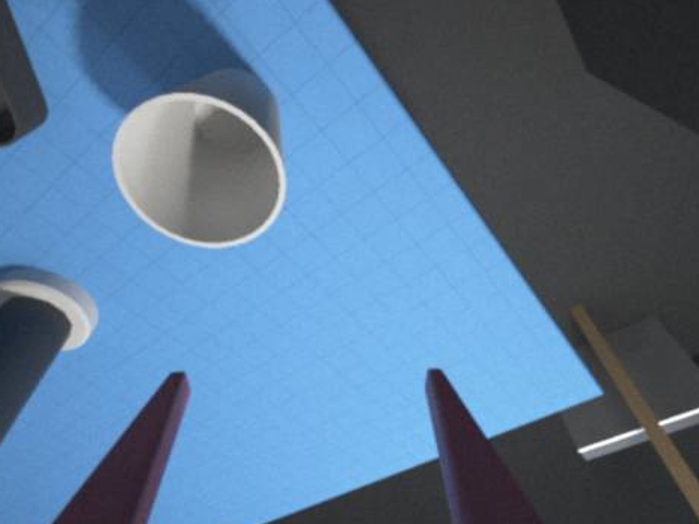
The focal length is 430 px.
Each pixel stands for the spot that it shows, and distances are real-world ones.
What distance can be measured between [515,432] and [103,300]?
1.845m

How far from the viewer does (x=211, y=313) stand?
418mm

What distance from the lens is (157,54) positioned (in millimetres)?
274

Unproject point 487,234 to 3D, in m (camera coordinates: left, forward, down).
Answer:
(-0.116, 0.369, -0.024)

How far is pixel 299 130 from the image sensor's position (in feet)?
1.011

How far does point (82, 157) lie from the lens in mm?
315

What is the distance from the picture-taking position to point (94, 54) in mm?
273

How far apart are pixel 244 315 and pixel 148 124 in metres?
0.229

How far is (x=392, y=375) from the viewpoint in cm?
48.3

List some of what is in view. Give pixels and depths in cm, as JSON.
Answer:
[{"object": "cup", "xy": [205, 160], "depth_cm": 29.3}]

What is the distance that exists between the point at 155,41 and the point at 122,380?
36.4 centimetres

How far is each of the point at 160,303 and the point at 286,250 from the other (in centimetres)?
13.9

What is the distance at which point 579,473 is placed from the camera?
2.076 meters

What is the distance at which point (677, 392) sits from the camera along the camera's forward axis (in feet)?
4.120

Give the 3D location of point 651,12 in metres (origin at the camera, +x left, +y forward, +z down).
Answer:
(-0.408, 0.588, -0.339)
